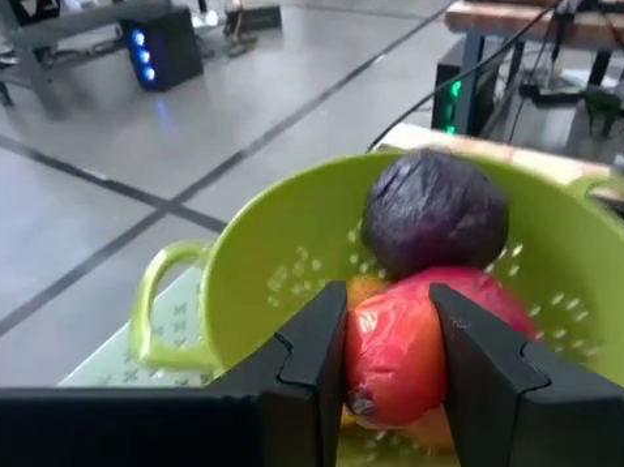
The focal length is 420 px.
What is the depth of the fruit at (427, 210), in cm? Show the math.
Physical size ≈ 5.8 cm
Edge pixels: (363, 219), (506, 201)
Size in the image = sqrt((506 - 363)^2 + (219 - 201)^2) = 144 px
Depth = focal length * physical size / size in the image = 420 * 5.8 / 144 = 16.9 cm
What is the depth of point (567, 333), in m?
0.163
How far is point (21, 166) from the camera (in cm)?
248.7
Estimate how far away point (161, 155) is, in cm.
252.6
